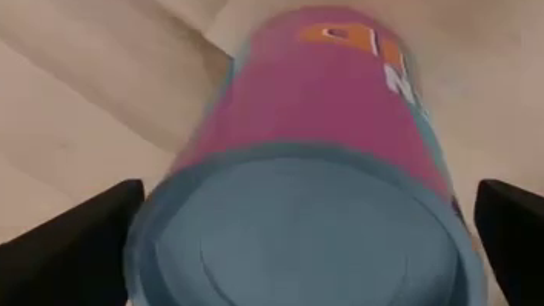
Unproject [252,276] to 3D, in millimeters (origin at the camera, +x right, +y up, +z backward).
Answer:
(-4, -24, -99)

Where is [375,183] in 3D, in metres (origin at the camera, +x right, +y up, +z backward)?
(0.018, -0.005, -0.085)

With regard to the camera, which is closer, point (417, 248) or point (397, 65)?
point (417, 248)

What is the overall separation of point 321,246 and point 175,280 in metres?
0.03

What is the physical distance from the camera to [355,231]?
0.299 ft

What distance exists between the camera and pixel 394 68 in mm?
124

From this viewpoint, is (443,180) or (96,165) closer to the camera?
(443,180)

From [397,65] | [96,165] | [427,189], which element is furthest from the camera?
[96,165]

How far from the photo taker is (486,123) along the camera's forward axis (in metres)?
0.16

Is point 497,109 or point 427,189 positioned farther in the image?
point 497,109

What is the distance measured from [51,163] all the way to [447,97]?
0.492 ft

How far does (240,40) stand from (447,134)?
7.6 cm

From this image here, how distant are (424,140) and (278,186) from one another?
0.03m

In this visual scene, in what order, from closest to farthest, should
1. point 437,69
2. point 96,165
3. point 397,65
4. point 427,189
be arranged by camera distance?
point 427,189 < point 397,65 < point 437,69 < point 96,165

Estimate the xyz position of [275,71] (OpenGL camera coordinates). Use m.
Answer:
(0.001, 0.018, -0.108)

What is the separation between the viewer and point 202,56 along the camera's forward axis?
0.16 metres

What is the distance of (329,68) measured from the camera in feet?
0.35

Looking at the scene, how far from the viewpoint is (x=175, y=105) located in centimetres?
17.5

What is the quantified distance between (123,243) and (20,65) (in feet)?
0.38

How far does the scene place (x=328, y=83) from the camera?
99mm

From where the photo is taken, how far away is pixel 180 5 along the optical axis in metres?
0.16

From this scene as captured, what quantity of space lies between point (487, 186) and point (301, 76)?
45mm

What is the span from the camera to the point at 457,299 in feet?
0.30
